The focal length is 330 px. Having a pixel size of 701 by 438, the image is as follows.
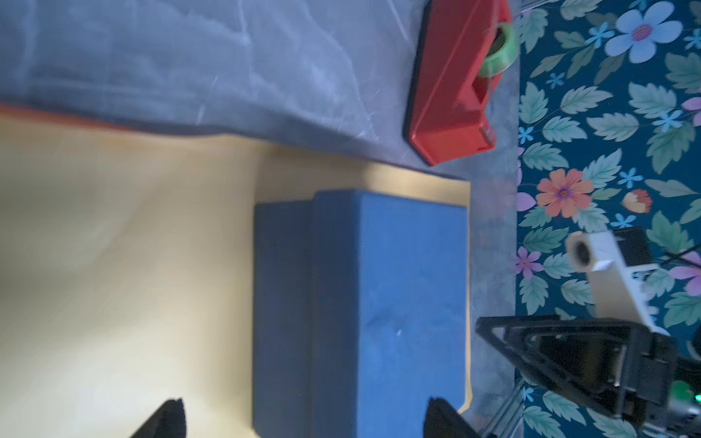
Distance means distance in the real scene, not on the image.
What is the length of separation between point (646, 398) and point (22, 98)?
0.38 metres

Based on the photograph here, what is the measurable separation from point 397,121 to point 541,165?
51.9cm

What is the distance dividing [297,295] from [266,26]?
0.15 meters

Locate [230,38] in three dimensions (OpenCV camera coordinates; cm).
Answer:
(-6.5, -9.0, 17.0)

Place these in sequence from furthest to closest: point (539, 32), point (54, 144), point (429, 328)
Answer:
1. point (539, 32)
2. point (429, 328)
3. point (54, 144)

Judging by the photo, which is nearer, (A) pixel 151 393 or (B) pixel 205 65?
(A) pixel 151 393

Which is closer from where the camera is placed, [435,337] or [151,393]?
[151,393]

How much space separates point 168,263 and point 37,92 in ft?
0.25

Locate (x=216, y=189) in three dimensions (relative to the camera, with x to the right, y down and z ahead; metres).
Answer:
(-0.069, -0.014, 0.160)

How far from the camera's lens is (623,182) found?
63.6cm

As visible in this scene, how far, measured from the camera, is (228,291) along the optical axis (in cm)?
16.5

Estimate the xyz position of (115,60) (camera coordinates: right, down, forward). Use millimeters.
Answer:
(-98, -62, 127)

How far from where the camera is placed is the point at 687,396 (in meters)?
0.26

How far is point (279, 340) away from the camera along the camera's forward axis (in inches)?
6.49

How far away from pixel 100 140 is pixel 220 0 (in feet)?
0.31

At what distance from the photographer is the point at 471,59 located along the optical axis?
12.02 inches

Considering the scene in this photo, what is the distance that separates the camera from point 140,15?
0.14 meters

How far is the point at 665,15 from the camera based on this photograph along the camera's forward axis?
617 mm

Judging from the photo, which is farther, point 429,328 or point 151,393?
point 429,328

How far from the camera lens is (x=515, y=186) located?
650 millimetres

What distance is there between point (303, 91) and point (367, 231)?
0.12 metres

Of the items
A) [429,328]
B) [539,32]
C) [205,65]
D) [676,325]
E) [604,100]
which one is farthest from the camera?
[539,32]

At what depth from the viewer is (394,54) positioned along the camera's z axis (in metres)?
0.30
